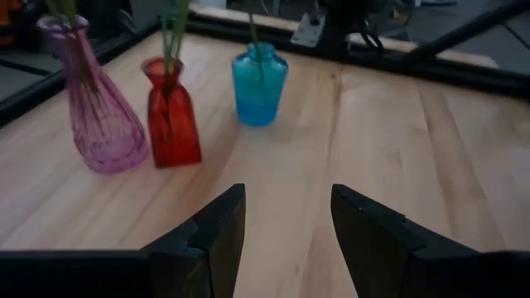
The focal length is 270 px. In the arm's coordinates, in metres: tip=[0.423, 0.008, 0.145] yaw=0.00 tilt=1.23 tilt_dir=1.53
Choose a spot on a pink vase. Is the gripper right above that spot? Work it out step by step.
Pink vase: at (89, 117)
Where the gripper would land: below the image
Gap right in the image ≈ -0.169 m
Gap up in the image ≈ 0.138 m
Image right, in the arm's axes = (cos(yaw), sin(yaw)) = (cos(0.00), sin(0.00)) = (1.000, 0.000)
Image up, in the arm's axes = (-sin(yaw), cos(yaw)) = (0.000, 1.000)
Move = gap right · image right + gap up · image up = -0.169 · (1.000, 0.000) + 0.138 · (0.000, 1.000) = (-0.169, 0.138) m
New position = tip + move = (0.423, 0.008) + (-0.169, 0.138) = (0.254, 0.146) m
Distance to move = √((-0.169)² + 0.138²) = 0.218 m
Lined up (within 0.02 m)? 0.218 ≥ 0.02, so no
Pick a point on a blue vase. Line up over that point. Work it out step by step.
Blue vase: at (258, 83)
Where the gripper would land: below the image
Gap right in the image ≈ -0.014 m
Gap up in the image ≈ 0.224 m
Image right, in the arm's axes = (cos(yaw), sin(yaw)) = (cos(0.00), sin(0.00)) = (1.000, 0.000)
Image up, in the arm's axes = (-sin(yaw), cos(yaw)) = (0.000, 1.000)
Move = gap right · image right + gap up · image up = -0.014 · (1.000, 0.000) + 0.224 · (0.000, 1.000) = (-0.014, 0.224) m
New position = tip + move = (0.423, 0.008) + (-0.014, 0.224) = (0.409, 0.232) m
Distance to move = √((-0.014)² + 0.224²) = 0.224 m
Lined up before moving (within 0.02 m)? 0.224 ≥ 0.02, so no
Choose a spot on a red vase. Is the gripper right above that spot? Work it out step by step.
Red vase: at (172, 124)
Where the gripper would land: below the image
Gap right in the image ≈ -0.098 m
Gap up in the image ≈ 0.152 m
Image right, in the arm's axes = (cos(yaw), sin(yaw)) = (cos(0.00), sin(0.00)) = (1.000, 0.000)
Image up, in the arm's axes = (-sin(yaw), cos(yaw)) = (0.000, 1.000)
Move = gap right · image right + gap up · image up = -0.098 · (1.000, 0.000) + 0.152 · (0.000, 1.000) = (-0.098, 0.152) m
New position = tip + move = (0.423, 0.008) + (-0.098, 0.152) = (0.325, 0.160) m
Distance to move = √((-0.098)² + 0.152²) = 0.181 m
Lined up (within 0.02 m)? 0.181 ≥ 0.02, so no
